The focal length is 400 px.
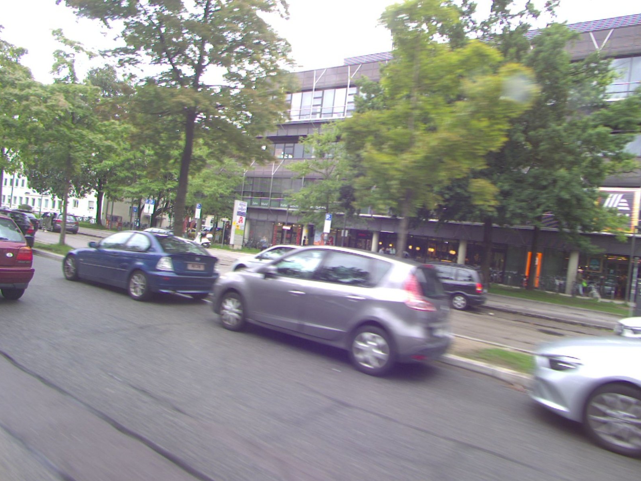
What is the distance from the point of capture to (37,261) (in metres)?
6.23

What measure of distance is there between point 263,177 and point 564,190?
31.9 m

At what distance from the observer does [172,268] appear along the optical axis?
26.8 ft

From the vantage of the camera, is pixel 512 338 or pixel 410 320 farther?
pixel 512 338

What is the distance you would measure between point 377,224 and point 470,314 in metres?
21.6

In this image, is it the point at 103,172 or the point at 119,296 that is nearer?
the point at 119,296

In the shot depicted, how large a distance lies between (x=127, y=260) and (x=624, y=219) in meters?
23.0

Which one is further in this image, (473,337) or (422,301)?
(473,337)

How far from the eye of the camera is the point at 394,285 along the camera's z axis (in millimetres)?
5288

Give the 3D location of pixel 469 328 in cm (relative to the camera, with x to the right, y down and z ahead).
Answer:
(399, 226, 1029)

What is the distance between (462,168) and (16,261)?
7.14 metres

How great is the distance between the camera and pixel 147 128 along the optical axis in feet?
39.0

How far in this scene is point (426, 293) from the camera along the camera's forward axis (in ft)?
16.6

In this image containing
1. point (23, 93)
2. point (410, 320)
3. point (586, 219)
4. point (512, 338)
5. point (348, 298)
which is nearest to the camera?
point (410, 320)

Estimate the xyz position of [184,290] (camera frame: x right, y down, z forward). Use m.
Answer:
(-2.83, 1.01, 8.44)

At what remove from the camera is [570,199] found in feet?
52.7

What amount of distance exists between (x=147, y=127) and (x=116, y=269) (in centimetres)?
491

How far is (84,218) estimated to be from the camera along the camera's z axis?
182 ft

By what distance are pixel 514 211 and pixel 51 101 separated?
714 inches

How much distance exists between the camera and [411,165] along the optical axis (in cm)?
759

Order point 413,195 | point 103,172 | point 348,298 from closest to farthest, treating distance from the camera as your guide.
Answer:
point 348,298, point 413,195, point 103,172

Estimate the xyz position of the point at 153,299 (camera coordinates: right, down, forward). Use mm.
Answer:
(-3542, 1223, 8665)

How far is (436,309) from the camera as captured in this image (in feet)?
17.5
